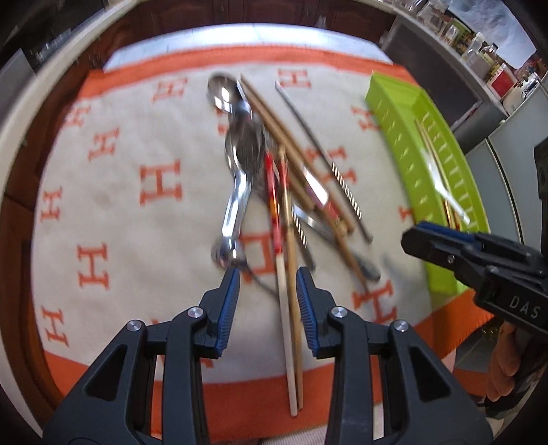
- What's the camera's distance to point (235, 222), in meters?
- I'd say 0.173 m.
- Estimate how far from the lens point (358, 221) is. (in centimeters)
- Roughly 18.4 cm from the viewpoint.
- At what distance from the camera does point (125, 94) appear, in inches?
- Close to 8.5 in.
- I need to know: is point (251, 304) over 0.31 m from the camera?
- No.
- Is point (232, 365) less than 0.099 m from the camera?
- No.
